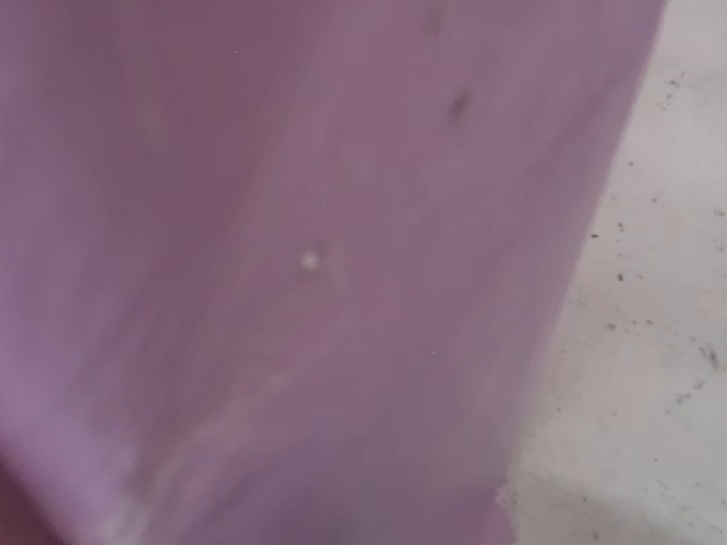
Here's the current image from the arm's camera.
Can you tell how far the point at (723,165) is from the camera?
~8.8 inches
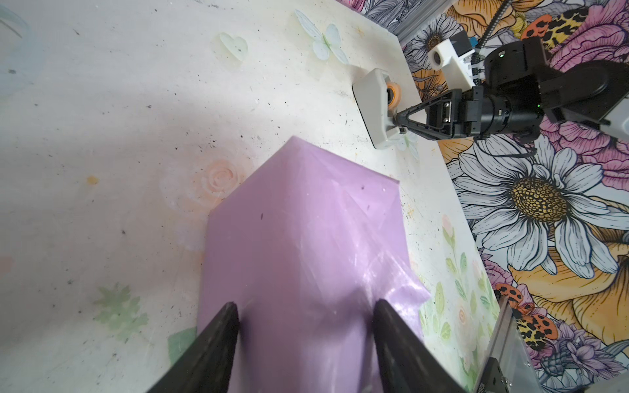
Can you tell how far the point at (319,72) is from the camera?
~13.6 inches
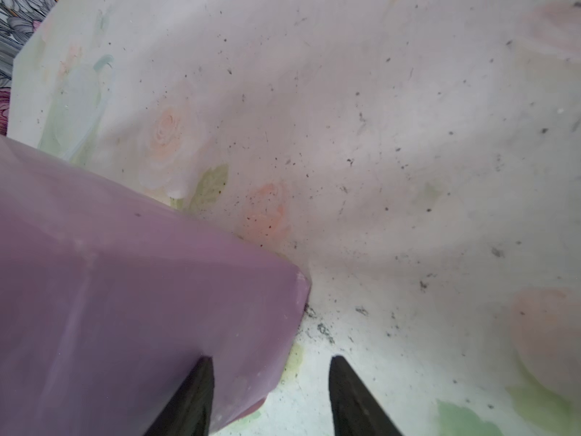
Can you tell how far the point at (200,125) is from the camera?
~8.8 inches
